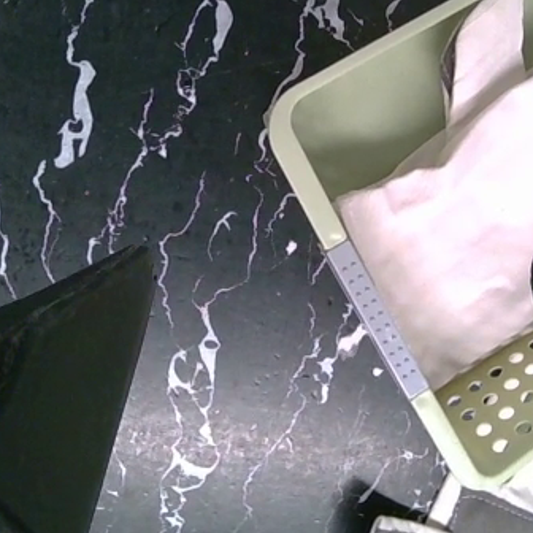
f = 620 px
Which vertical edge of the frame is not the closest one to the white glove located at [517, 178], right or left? Left
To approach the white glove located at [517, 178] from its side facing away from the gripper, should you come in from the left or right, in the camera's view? Right
